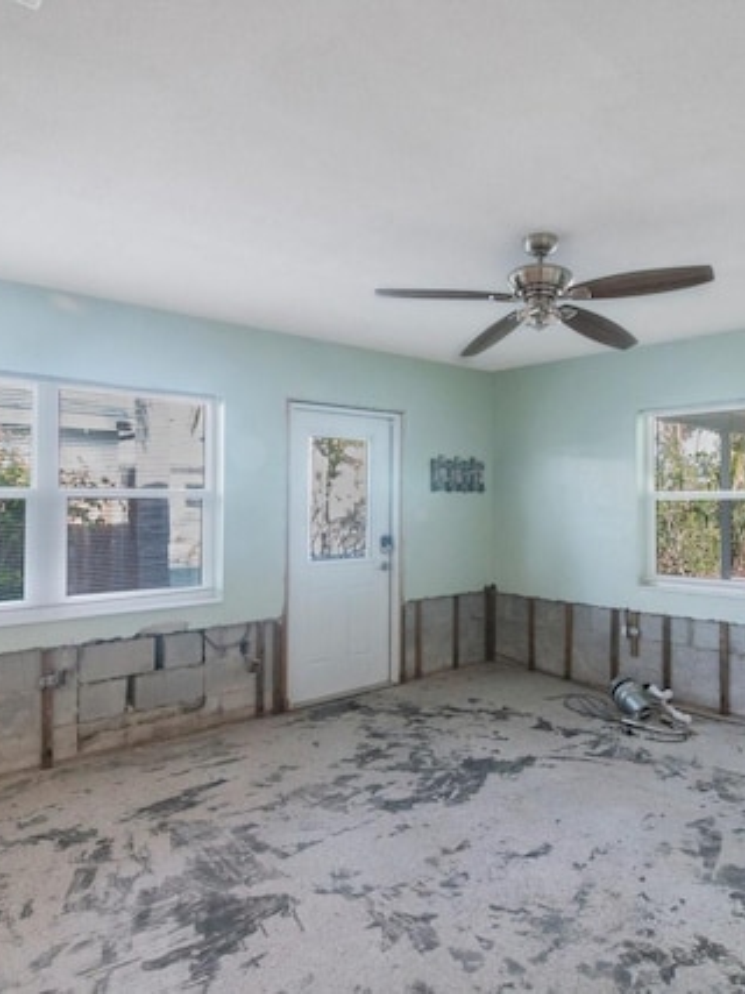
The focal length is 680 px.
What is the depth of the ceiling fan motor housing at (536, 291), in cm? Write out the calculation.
Edges: (540, 261), (540, 328)
True size ≈ 28.2 cm
Apparent size = 328 − 261 = 67 px
Distance from the camera = focal length × true size / apparent size = 680 × 28.2 / 67 = 286.2 cm
